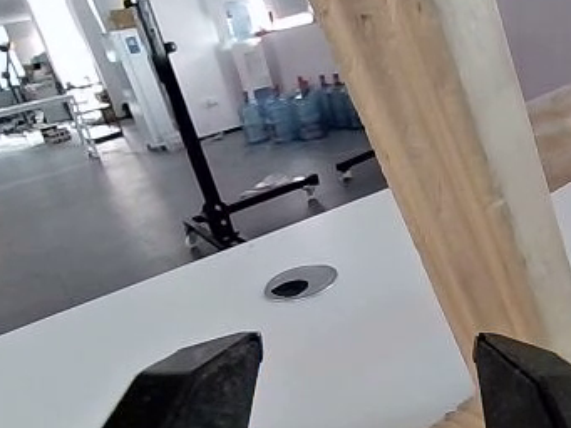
how far apart the surface at (x=359, y=427) and the surface at (x=469, y=149)
Measure in millimetres. Tell me briefly.
Roughly 163 mm in a straight line.
Depth order question: does the surface at (x=285, y=328) come after the surface at (x=394, y=163) going away from the camera? Reply YES or NO.
YES
Along the viewing direction, how far away is the surface at (x=469, y=149), in millimetres? Tell me briefly.
116 mm, roughly.
Distance of the surface at (x=407, y=218) from the lens, in millimetres? Tell me briefly.
Looks like 138 mm.
